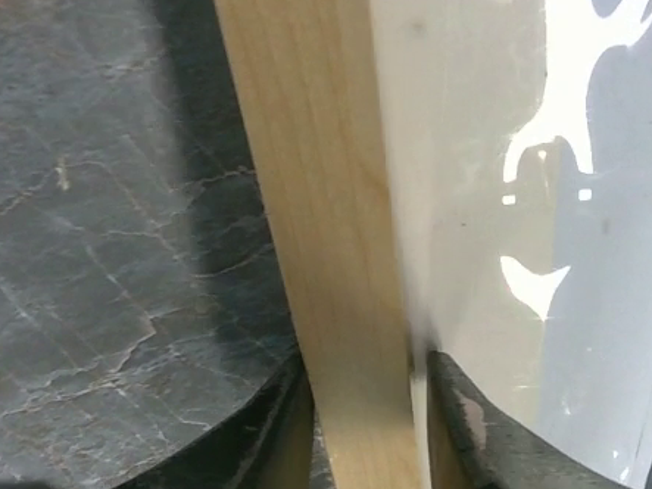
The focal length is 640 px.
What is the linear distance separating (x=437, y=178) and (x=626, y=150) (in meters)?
0.036

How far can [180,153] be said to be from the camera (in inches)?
4.71

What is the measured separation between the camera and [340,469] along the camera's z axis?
0.480ft

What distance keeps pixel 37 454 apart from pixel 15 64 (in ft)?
0.332

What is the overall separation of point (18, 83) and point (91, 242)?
32mm

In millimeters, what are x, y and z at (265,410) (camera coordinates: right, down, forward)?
(-10, 28, 107)

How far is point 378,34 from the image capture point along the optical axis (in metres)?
0.107

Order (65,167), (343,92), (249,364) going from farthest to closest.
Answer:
(249,364), (65,167), (343,92)

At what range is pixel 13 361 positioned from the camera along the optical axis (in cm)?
14.6

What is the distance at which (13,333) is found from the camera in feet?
0.465

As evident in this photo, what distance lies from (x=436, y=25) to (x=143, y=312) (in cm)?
8.4

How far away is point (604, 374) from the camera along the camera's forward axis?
153 millimetres

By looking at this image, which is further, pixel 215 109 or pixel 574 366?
pixel 574 366

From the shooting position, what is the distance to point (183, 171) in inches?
4.79

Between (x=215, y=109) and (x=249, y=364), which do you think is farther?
(x=249, y=364)

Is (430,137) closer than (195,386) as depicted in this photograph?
Yes

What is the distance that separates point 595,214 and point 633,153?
0.047ft

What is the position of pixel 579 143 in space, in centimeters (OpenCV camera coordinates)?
(4.8, -1.9, 11.8)

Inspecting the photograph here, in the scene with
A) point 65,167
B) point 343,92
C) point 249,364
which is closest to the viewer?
point 343,92

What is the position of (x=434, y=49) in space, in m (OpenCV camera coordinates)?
(0.019, -0.033, 0.108)

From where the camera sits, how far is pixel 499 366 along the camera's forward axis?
0.494ft

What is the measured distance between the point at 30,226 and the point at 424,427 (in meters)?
0.093

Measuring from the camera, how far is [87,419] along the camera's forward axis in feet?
0.518
